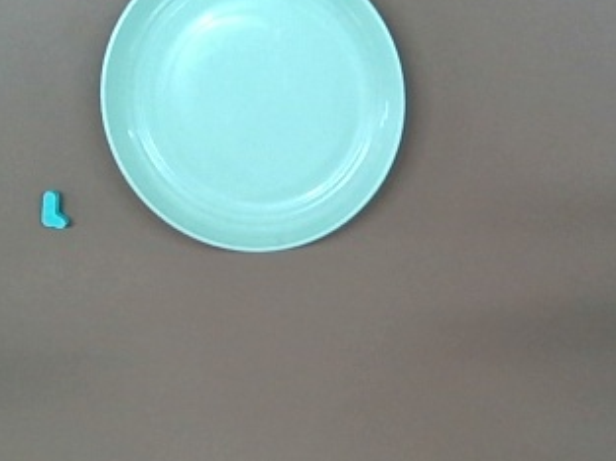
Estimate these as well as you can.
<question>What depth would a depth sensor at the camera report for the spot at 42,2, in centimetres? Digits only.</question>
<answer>51.9</answer>
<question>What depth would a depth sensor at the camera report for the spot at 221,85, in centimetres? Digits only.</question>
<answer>52.3</answer>
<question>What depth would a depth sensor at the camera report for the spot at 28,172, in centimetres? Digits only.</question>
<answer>54.6</answer>
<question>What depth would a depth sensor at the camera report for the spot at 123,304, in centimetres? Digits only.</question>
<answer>56.8</answer>
